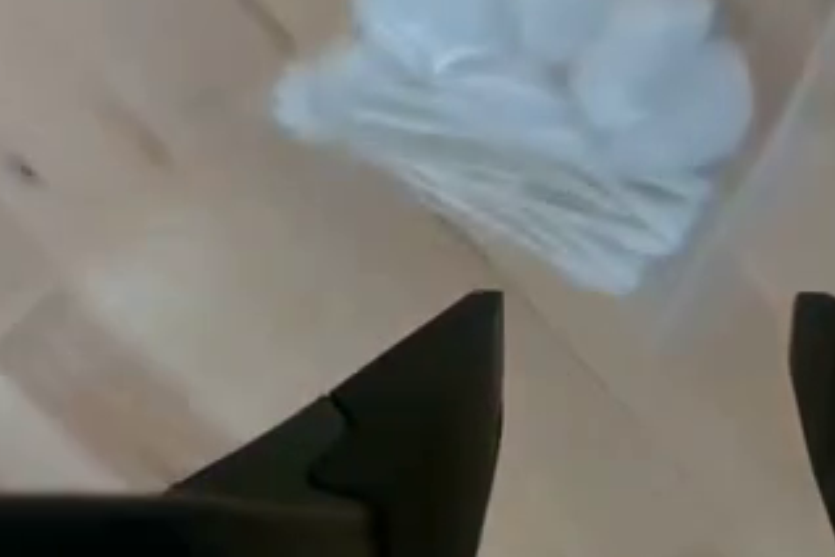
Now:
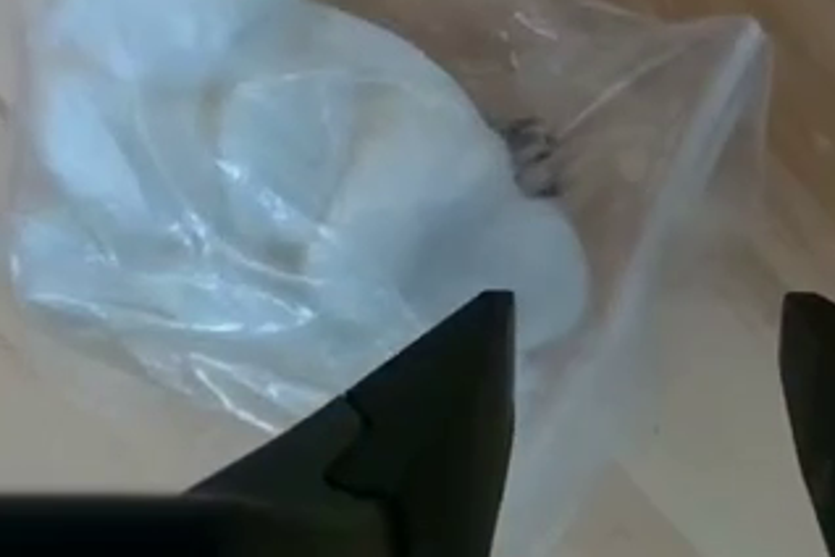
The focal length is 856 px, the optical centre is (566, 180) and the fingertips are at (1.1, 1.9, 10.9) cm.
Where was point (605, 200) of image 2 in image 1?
[773, 45]
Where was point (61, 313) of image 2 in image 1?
[330, 145]
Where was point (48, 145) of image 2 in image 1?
out of view
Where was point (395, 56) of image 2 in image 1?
out of view
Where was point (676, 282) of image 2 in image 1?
[823, 116]
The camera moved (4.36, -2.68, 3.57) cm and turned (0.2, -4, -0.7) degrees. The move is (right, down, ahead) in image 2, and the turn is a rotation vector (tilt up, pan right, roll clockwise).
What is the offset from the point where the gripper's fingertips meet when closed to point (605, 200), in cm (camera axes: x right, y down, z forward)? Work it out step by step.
Same point in image 1: (773, 45)
Lens distortion: small
With the camera's turn undone = (773, 45) rotated by (-0.2, 4, 0.7) degrees = (839, 48)
Shift in x = 839 − 605 = 234 px
Pixels from centre = 839 − 566 = 273 px
Depth = (focal length × move right − pixels from centre × move ahead) / shift = (856 × 4.36 − 273 × 3.57) / 234 = (3732.16 − 974.61) / 234 = 2757.55 / 234 = 11.8 cm
Right of the camera = (x − centre x) × depth / focal length = (605 − 566) × 11.8 / 856 = 0.5 cm
Down from the camera = (y − centre y) × depth / focal length = (200 − 180) × 11.8 / 856 = 0.3 cm
From the fingertips = (right, down, depth) − fingertips = (0.5, 0.3, 11.8) − (1.1, 1.9, 10.9) = (-0.6, -1.6, 0.9) cm
Between the fingers? maybe
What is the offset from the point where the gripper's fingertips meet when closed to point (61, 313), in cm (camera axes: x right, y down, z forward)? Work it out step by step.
Same point in image 1: (330, 145)
Lens distortion: small
With the camera's turn undone = (330, 145) rotated by (-0.2, 4, 0.7) degrees = (394, 146)
Shift in x = 394 − 61 = 333 px
Pixels from centre = 394 − 566 = -172 px
Depth = (focal length × move right − pixels from centre × move ahead) / shift = (856 × 4.36 − (-172) × 3.57) / 333 = (3732.16 − (-614.04)) / 333 = 4346.2 / 333 = 13.1 cm
Right of the camera ≈ -7.9 cm
Down from the camera ≈ 2.1 cm
From the fingertips = (right, down, depth) − fingertips = (-7.9, 2.1, 13.1) − (1.1, 1.9, 10.9) = (-9.0, 0.2, 2.2) cm
Between the fingers? no
